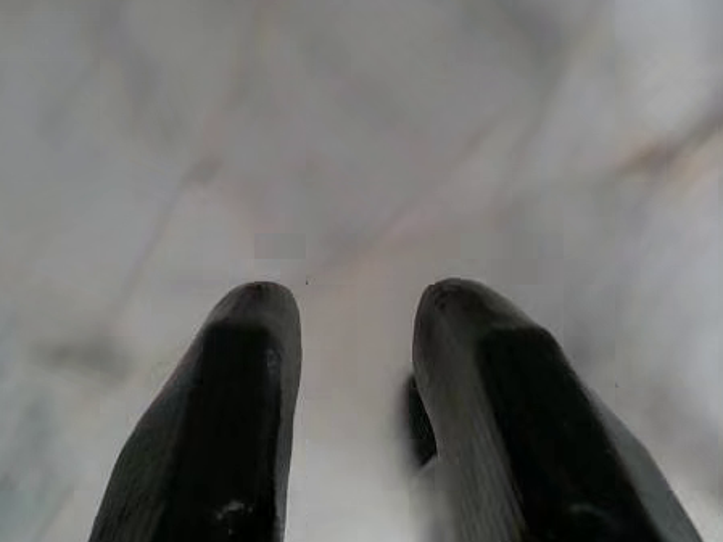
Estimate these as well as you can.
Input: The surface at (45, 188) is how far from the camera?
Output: 0.757 m
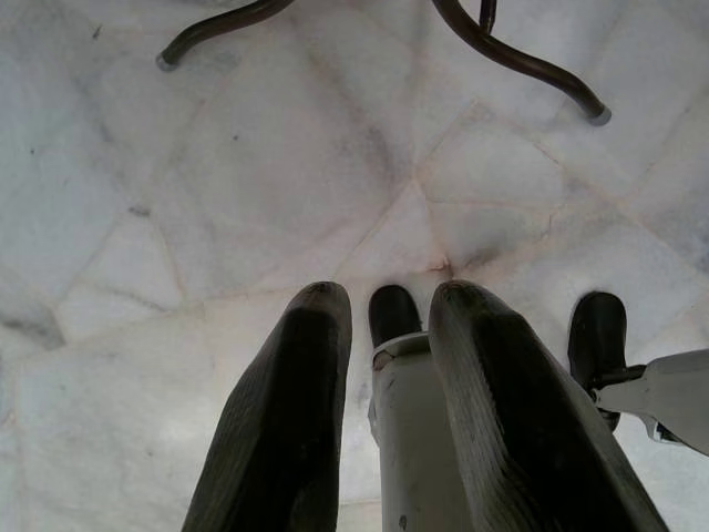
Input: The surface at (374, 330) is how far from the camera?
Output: 0.613 m
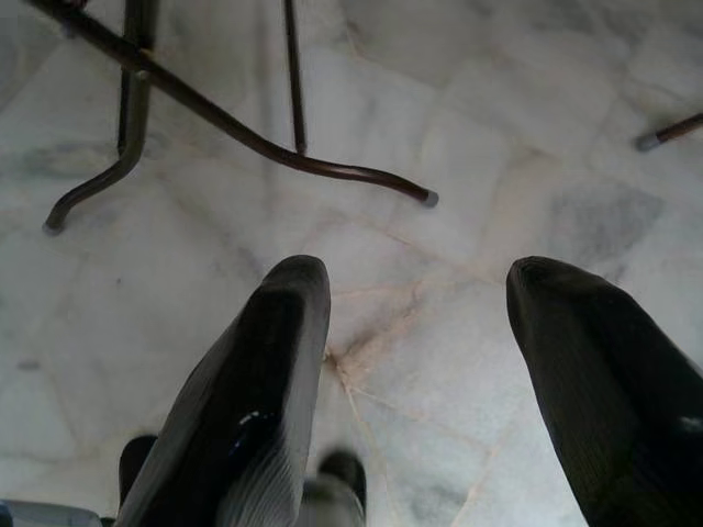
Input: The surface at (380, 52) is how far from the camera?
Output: 0.853 m
